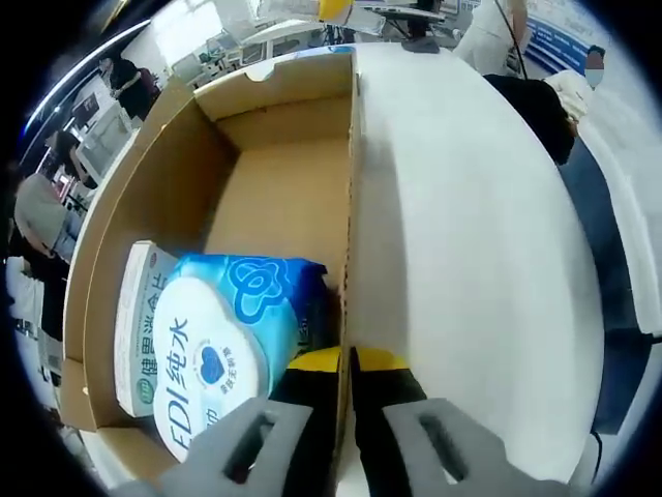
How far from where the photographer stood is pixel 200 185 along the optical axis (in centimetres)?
16.7

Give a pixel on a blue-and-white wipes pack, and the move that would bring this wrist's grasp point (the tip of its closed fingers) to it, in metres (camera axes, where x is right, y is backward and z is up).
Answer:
[238, 330], offset (-0.039, 0.049, 0.018)

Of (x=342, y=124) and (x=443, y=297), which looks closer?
(x=443, y=297)

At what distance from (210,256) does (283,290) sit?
54mm

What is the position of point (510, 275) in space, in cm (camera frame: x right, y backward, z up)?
(12.6, -12.8, -1.9)

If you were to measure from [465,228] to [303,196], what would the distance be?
5.19 inches

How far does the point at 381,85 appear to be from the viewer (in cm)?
24.9

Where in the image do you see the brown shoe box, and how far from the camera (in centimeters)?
[278,196], 17.8 centimeters

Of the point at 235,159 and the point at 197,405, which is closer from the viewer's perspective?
the point at 197,405

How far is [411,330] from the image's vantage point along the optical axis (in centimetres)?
12.5

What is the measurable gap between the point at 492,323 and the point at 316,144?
0.22 meters

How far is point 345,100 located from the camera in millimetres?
153

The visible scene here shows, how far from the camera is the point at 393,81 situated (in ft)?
0.83

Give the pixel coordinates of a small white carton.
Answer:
(141, 330)

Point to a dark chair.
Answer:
(538, 114)

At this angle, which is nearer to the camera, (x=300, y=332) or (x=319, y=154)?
(x=300, y=332)

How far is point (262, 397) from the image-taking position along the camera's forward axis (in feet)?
0.21

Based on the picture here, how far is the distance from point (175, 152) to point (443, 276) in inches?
9.19

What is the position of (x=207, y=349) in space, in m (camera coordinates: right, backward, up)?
(-0.057, -0.071, -0.042)

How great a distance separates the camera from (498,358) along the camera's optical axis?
4.21 inches

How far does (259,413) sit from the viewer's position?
0.167 feet
